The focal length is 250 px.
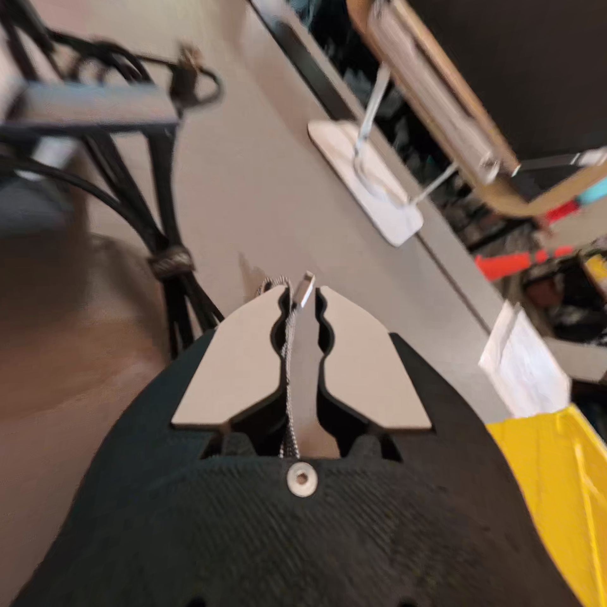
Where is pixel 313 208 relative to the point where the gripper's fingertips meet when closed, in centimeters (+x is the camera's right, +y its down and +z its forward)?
(1.2, -10.5, 15.6)

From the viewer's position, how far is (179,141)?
0.754 feet

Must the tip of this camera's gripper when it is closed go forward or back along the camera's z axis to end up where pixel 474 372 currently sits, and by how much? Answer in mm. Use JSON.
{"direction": "forward", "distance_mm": 209}

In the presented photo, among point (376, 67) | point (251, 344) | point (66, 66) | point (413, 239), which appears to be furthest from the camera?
point (376, 67)

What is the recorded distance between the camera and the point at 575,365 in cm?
189.2

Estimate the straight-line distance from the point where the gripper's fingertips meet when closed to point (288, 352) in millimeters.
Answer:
70

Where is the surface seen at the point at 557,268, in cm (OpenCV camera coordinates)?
(353.7, -49.0, 354.2)

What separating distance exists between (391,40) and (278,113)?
15.3cm

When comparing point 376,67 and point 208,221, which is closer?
point 208,221

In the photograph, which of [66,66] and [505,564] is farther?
[66,66]

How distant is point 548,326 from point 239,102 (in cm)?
478.5

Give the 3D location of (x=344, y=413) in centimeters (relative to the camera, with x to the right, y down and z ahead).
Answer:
(1.1, 3.0, 6.9)

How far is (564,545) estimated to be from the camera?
0.471 feet

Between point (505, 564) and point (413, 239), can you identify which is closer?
point (505, 564)

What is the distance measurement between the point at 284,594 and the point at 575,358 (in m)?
2.823

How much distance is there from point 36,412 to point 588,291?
4706 millimetres

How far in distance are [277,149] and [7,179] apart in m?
0.246

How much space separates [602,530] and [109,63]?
1.644ft

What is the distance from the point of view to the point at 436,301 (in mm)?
380

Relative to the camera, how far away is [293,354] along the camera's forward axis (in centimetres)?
20.4

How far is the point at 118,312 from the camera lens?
0.149m

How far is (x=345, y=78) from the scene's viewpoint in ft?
8.391

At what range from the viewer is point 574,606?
0.040 meters

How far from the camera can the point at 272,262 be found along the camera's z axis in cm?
23.2

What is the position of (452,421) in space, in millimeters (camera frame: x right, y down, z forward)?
(39, 31, 66)

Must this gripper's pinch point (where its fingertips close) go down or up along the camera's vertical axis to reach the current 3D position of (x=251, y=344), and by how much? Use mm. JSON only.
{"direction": "down", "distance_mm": 22}

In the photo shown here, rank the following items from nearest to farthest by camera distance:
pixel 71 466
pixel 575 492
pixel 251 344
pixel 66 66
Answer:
pixel 251 344 < pixel 71 466 < pixel 575 492 < pixel 66 66
